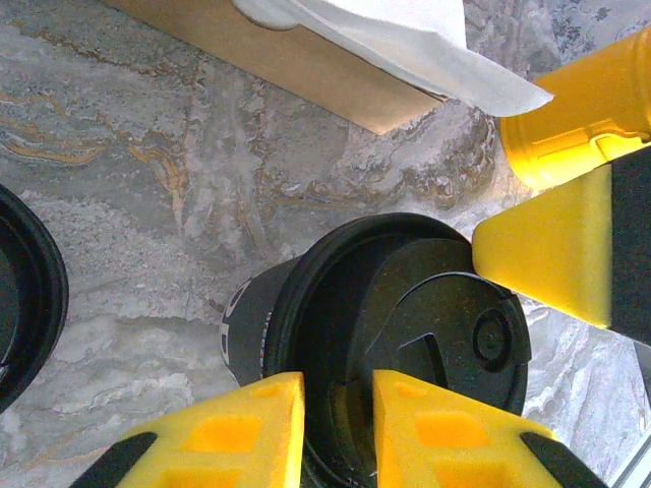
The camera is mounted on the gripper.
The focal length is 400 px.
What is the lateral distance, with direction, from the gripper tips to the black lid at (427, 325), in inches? Looks like 1.0 inches to the right.
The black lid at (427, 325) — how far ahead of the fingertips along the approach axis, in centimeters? Approximately 1.7 centimeters.
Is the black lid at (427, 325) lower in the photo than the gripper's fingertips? No.
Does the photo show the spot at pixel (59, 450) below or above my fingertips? In the photo, the spot at pixel (59, 450) is below the fingertips.
